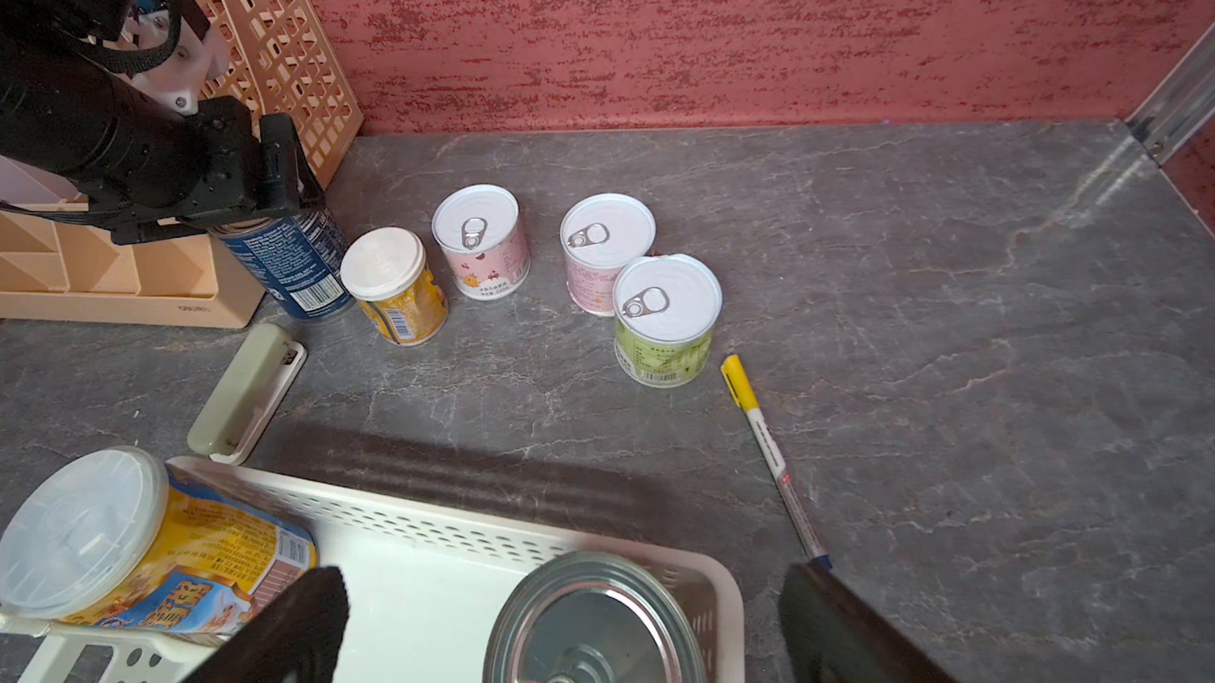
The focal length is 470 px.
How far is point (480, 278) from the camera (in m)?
0.41
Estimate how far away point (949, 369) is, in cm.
34.2
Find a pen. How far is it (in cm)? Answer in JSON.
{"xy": [734, 374], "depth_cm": 35.1}
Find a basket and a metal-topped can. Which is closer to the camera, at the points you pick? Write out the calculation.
Basket: pixel (431, 563), depth ≈ 31.4 cm
Metal-topped can: pixel (594, 665), depth ≈ 18.4 cm
Compare the depths: 18.4 < 31.4
Answer: metal-topped can
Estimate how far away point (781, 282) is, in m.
0.40
